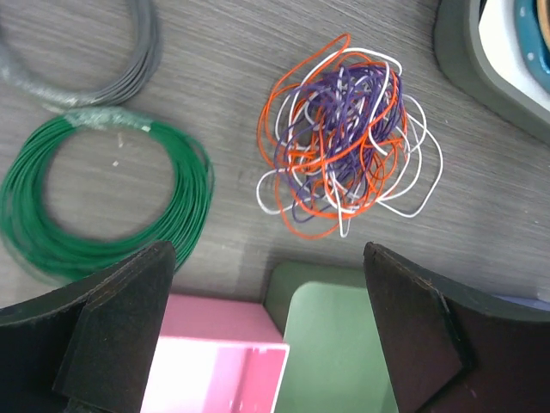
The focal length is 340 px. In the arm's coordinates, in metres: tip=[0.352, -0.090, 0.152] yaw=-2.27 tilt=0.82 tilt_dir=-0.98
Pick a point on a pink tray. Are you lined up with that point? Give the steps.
Pink tray: pixel (234, 356)
Where the gripper would land if lowered straight down: (222, 214)
Offset right in the image ≈ 0.009 m
Offset up in the image ≈ -0.126 m
Image right, in the arm's axes = (cos(yaw), sin(yaw)) = (cos(-2.27), sin(-2.27)) = (-0.644, -0.765)
Image up, in the arm's axes = (-sin(yaw), cos(yaw)) = (0.765, -0.644)
Move = offset right * image right + offset up * image up = 0.009 * (-0.644, -0.765) + (-0.126) * (0.765, -0.644) = (-0.102, 0.074) m
New position = tip + move = (0.352, -0.090) + (-0.102, 0.074) = (0.250, -0.016) m
Length of the move = sqrt((-0.102)^2 + 0.074^2) = 0.126 m
Lined up (within 0.02 m)? 0.126 >= 0.02, so no
